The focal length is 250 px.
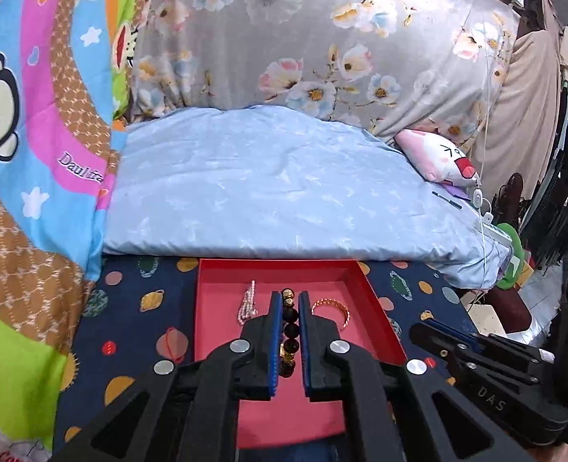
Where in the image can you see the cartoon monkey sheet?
(34, 132)

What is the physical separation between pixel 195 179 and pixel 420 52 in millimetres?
1114

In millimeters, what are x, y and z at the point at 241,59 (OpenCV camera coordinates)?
(-175, -693, 821)

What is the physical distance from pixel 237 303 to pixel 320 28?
1.018 metres

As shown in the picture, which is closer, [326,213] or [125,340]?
[125,340]

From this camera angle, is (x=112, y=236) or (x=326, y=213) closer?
(x=112, y=236)

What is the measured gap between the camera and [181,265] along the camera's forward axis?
0.368m

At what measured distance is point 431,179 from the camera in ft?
2.908

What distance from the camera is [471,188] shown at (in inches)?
37.95

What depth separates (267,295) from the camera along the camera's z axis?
354mm

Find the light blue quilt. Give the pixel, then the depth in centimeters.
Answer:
(265, 196), 50.6 centimeters

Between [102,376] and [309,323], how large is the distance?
285 millimetres

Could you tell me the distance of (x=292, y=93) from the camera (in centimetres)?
96.5

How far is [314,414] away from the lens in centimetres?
22.4

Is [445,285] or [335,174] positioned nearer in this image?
[445,285]

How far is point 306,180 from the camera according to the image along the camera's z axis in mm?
610

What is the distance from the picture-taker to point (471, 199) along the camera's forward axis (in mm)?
936

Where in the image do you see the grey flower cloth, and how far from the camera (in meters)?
(289, 43), 0.788 meters

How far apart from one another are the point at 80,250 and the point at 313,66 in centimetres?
102.2

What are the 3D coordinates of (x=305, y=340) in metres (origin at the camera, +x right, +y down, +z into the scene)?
(0.007, 0.039, 0.082)
